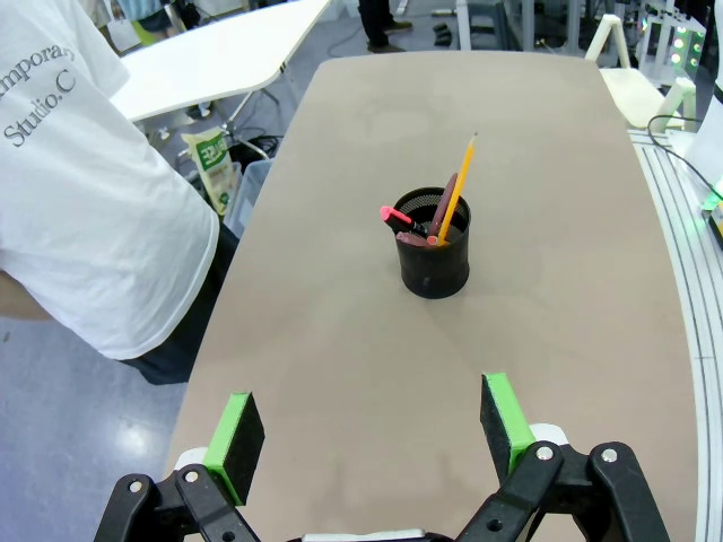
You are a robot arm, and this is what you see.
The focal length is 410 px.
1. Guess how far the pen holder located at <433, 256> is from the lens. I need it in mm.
Depth: 402 millimeters.
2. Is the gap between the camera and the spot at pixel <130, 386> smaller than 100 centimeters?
No.
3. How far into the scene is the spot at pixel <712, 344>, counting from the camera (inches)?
Roughly 18.7 inches.
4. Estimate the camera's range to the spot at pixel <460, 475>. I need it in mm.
It's about 362 millimeters away.
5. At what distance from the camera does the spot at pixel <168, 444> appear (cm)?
Around 143.2 centimeters.
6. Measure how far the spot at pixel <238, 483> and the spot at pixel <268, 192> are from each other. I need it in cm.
Approximately 56.4 centimeters.
